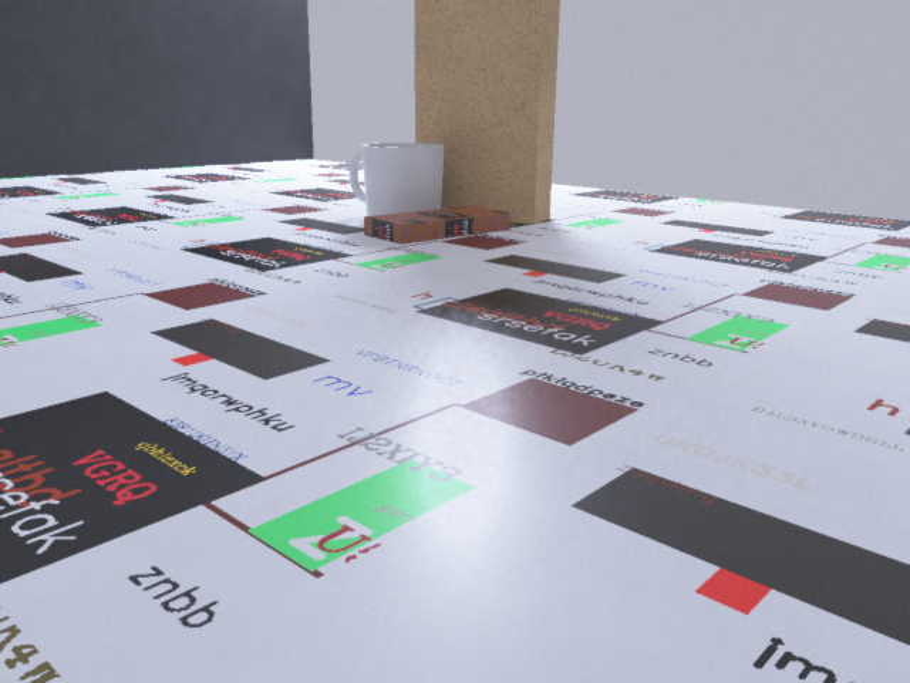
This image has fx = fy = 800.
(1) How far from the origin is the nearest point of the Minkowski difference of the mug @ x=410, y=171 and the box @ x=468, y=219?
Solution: approx. 0.9 centimeters
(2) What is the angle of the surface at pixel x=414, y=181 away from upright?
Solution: approx. 3 deg
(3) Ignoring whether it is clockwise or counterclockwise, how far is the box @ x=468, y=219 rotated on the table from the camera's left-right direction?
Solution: approx. 40 deg
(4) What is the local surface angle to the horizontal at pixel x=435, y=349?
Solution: approx. 0 deg
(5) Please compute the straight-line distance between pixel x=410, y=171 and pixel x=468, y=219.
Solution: approx. 8.2 centimeters
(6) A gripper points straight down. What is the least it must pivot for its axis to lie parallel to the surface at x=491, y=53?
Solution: approx. 0 deg
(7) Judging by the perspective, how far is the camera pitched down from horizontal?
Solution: approx. 17 deg
